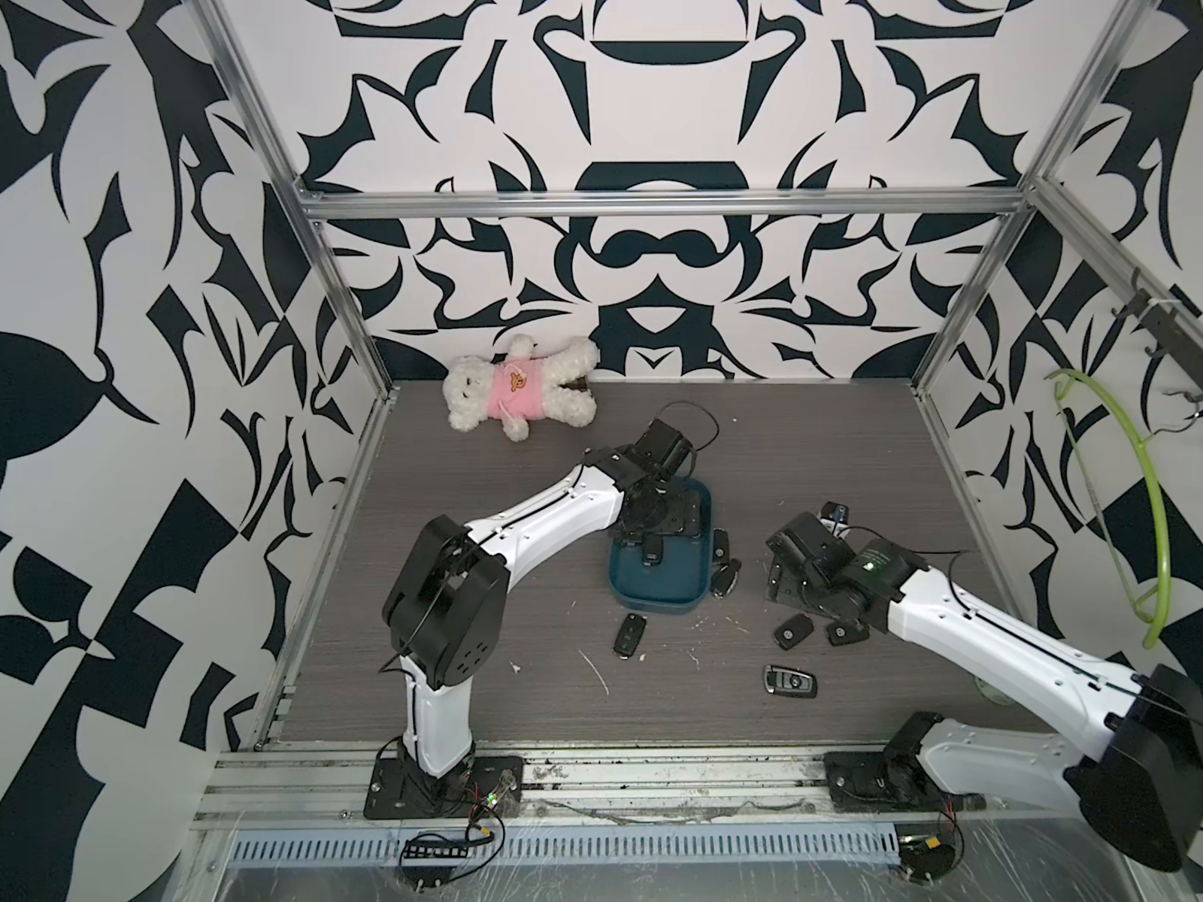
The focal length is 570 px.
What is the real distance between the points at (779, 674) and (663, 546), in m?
0.266
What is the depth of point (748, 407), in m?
1.256
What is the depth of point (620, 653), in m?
0.861
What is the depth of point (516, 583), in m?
0.513
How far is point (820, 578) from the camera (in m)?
0.616
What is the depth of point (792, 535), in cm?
63.9
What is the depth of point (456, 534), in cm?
49.9
